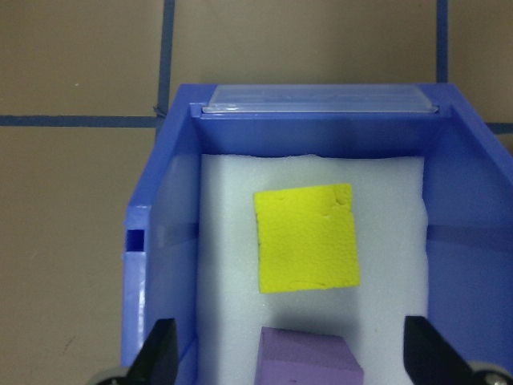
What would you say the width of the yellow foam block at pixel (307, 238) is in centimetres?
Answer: 5.5
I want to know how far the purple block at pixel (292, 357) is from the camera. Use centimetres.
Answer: 22.0
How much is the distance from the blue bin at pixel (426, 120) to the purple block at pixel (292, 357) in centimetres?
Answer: 17.3
